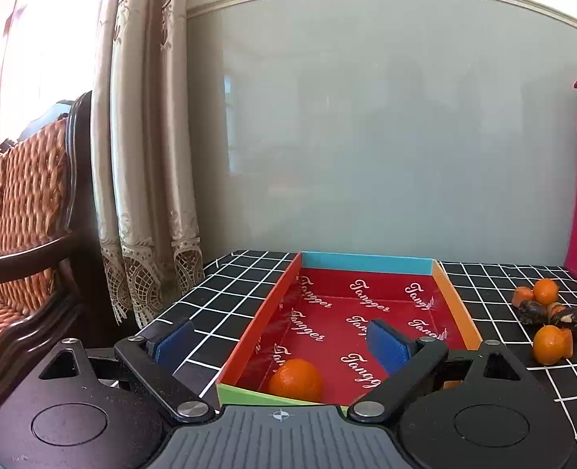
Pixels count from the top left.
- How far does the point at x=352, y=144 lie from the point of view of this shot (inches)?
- 20.5 in
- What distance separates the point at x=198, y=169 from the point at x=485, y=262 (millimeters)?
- 624 mm
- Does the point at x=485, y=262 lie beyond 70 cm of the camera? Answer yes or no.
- no
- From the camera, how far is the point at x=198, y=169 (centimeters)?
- 62.1 cm
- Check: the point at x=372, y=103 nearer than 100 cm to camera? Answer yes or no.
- yes
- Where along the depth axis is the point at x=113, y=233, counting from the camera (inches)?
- 19.7 in
